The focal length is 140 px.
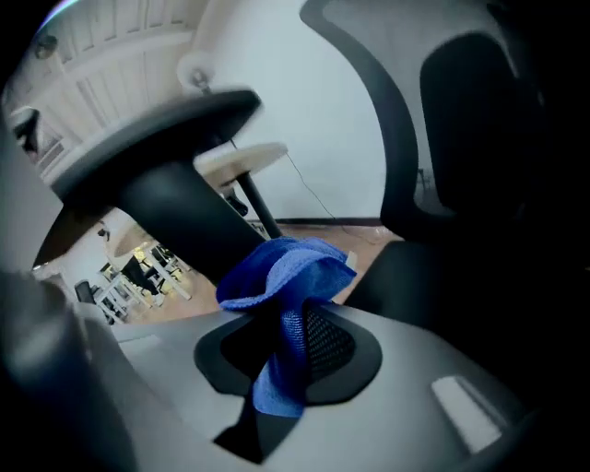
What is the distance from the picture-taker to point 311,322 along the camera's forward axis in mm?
89

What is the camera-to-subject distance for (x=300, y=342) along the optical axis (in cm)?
9.4

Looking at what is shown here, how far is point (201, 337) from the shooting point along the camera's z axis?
48 mm

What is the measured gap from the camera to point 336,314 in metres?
0.074

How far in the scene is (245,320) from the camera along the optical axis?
0.069 metres

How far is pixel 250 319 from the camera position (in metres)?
0.071

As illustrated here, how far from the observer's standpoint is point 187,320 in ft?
0.191
